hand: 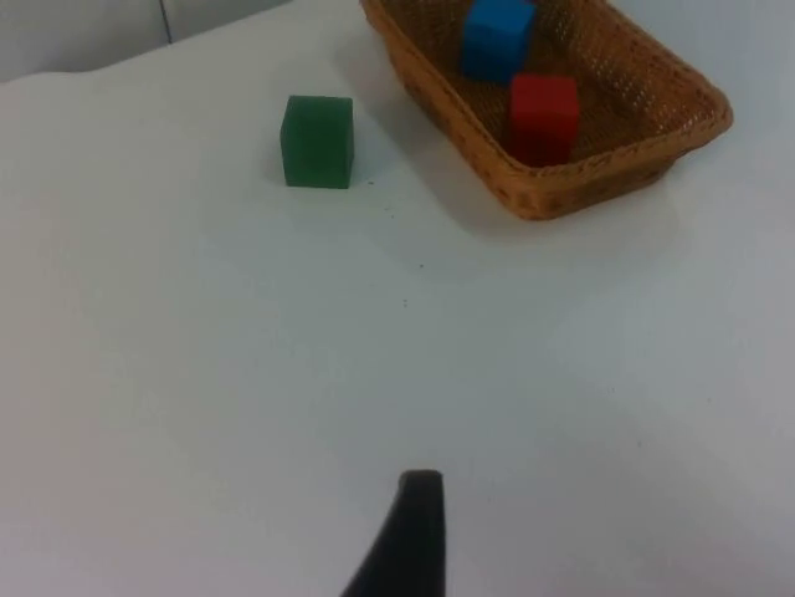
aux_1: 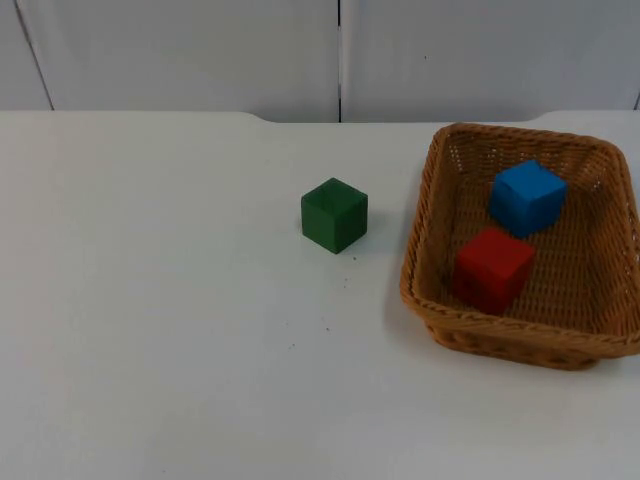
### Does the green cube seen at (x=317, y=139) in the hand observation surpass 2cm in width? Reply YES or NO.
YES.

